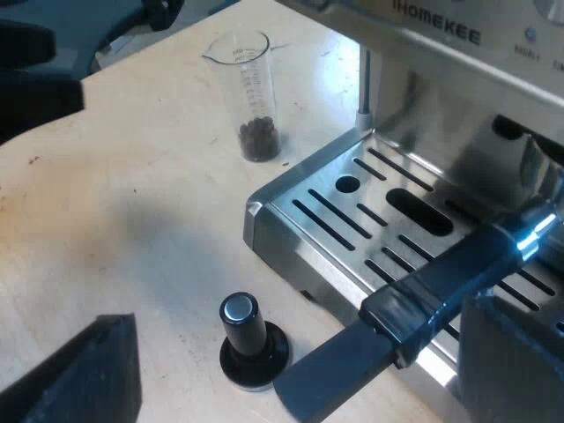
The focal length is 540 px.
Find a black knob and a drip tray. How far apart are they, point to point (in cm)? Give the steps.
Black knob: pixel (256, 348), depth ≈ 36.0 cm
Drip tray: pixel (355, 218), depth ≈ 39.0 cm
Difference in the image plane ≈ 11.2 cm
Depth difference = 39.0 - 36.0 = 3.0 cm
Distance = sqrt(difference in the image plane^2 + depth difference^2) = sqrt(11.2^2 + 3.0^2) = 11.6 cm
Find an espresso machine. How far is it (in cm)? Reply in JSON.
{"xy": [455, 143], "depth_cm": 38.0}
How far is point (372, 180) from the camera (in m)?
0.413
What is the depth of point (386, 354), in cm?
21.0
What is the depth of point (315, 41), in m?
0.650
